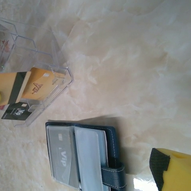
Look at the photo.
(1) Give the distance from the end effector fingertips to the orange-gold card near 36,85.
[a] 61.9 centimeters [b] 33.6 centimeters [c] 18.2 centimeters
Solution: [c]
